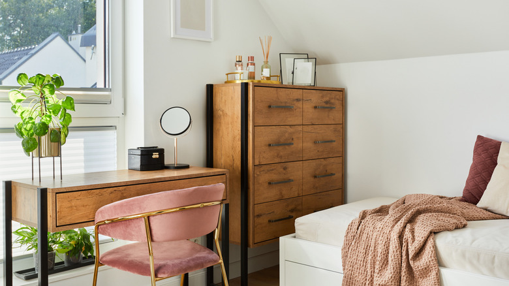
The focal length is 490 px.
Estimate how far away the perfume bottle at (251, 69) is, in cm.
314.8
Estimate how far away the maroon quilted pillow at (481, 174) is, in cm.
281.8
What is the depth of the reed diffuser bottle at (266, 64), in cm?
323.8
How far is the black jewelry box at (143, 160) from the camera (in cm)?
268.9
